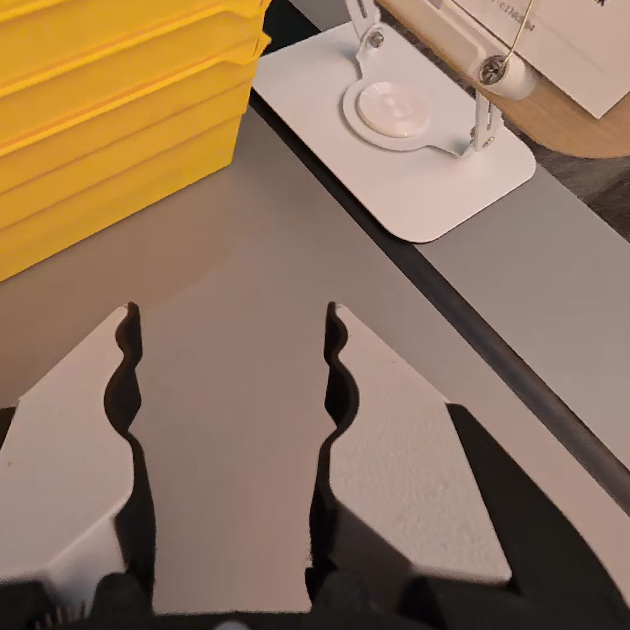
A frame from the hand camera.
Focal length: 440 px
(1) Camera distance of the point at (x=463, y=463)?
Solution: 8.2 cm
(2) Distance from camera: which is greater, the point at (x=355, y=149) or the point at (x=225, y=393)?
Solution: The point at (x=355, y=149)
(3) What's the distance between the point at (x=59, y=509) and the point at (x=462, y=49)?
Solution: 25.2 cm
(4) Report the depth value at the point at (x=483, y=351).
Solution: 32.9 cm
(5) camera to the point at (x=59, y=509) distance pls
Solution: 6.2 cm
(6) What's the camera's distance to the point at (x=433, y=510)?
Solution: 7.2 cm
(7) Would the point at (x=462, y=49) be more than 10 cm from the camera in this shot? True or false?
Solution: True
